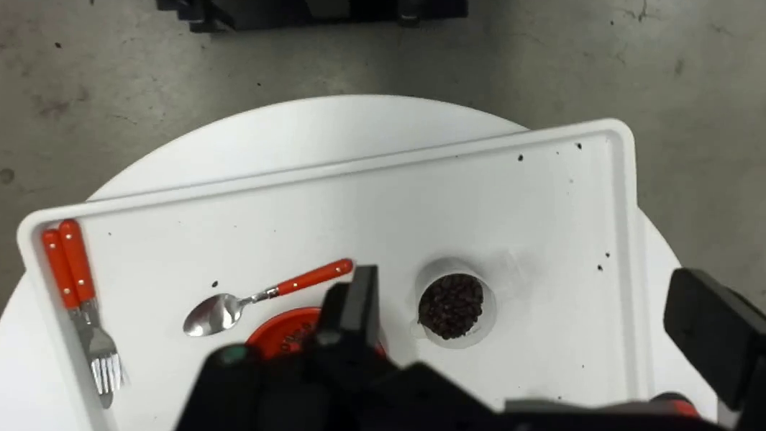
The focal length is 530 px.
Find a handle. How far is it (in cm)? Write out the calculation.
Position in the image: (51, 238)
Endpoints: (48, 229), (71, 308)
Size in the image = sqrt((71 - 48)^2 + (308 - 229)^2) = 82 px
Real size ≈ 8.9 cm
Depth = focal length * real size / size in the image = 530 * 8.9 / 82 = 57.5 cm
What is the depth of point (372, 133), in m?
0.57
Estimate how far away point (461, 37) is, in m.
1.31
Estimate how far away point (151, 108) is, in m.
1.30
